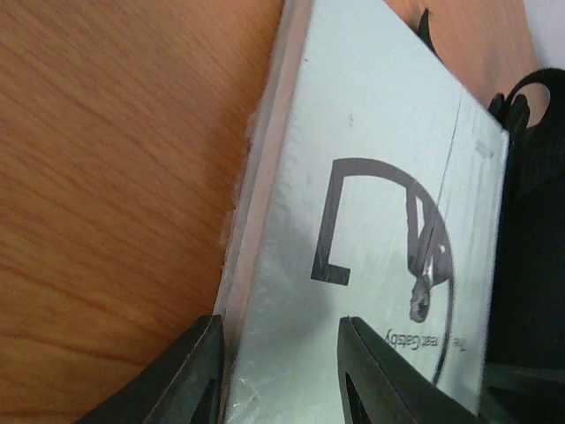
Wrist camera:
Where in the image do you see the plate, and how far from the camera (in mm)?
This image doesn't seem to have a plate in it.
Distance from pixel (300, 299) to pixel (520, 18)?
354 mm
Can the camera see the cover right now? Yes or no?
yes
